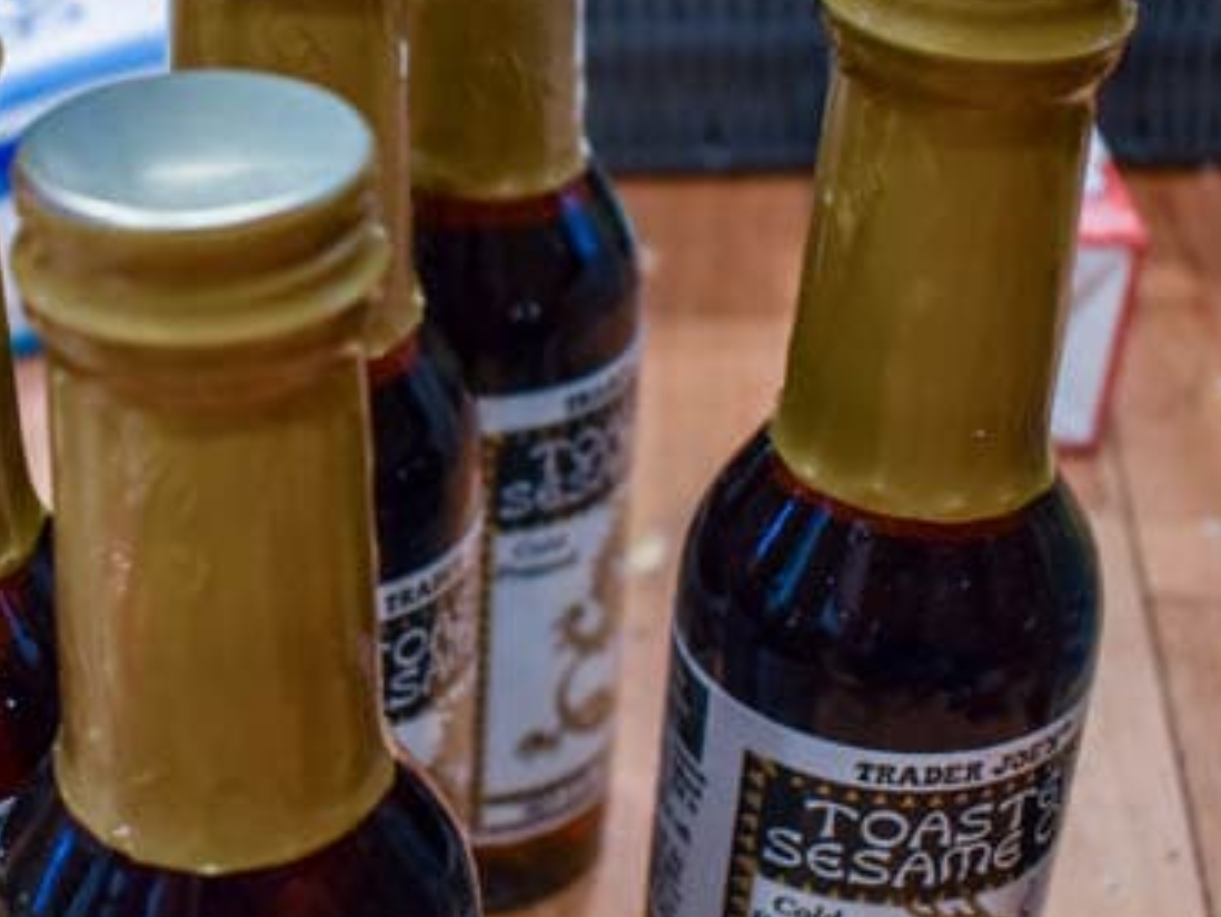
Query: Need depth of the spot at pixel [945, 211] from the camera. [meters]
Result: Roughly 0.361 meters from the viewpoint.
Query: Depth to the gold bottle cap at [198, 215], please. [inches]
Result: 12.2 inches, roughly.
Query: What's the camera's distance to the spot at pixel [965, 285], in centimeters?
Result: Around 36.4 centimeters.
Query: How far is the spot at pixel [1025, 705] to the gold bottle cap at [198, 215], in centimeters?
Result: They're about 12.6 centimeters apart.
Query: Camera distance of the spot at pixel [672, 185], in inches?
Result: About 26.0 inches.
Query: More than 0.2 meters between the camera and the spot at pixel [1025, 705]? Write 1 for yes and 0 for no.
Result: 1
